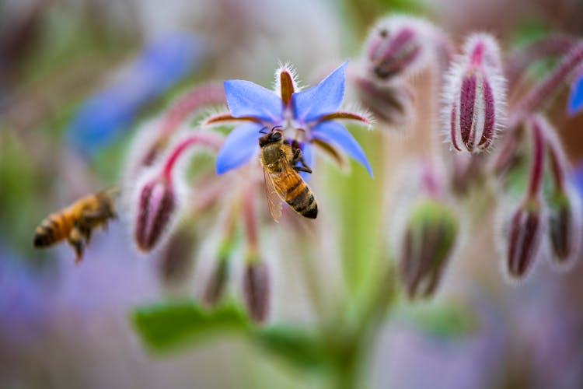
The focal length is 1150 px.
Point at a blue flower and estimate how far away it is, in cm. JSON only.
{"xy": [289, 117], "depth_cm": 16.9}
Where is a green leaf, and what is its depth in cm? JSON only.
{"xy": [185, 322], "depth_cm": 21.7}
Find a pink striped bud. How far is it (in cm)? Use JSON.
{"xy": [474, 96], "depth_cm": 16.5}
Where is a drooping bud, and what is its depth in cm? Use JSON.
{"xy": [528, 210], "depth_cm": 18.3}
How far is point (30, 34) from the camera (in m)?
0.246
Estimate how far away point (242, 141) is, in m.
0.169
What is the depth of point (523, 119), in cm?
18.0
